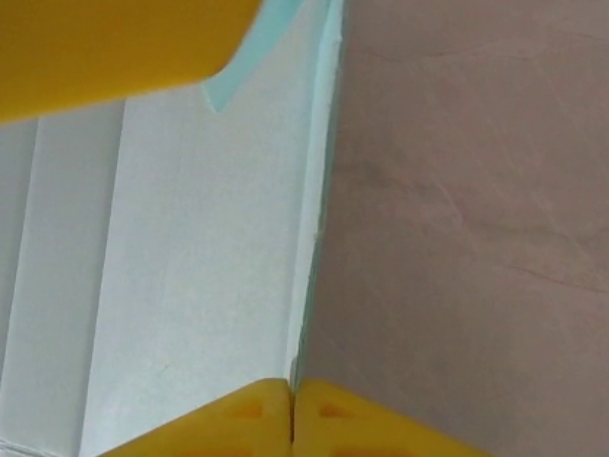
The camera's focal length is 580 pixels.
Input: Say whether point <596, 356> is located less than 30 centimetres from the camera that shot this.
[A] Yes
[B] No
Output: [A]
